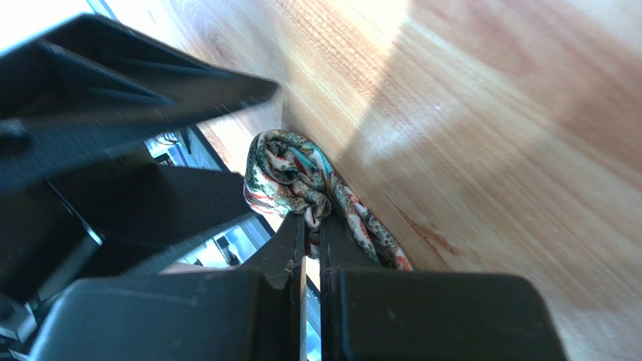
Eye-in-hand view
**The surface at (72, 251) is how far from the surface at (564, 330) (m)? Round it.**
0.18 m

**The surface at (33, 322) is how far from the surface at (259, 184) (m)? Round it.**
0.11 m

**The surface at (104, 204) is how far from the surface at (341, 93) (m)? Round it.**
0.13 m

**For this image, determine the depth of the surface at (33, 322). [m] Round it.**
0.13 m

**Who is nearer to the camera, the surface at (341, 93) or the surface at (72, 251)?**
the surface at (341, 93)

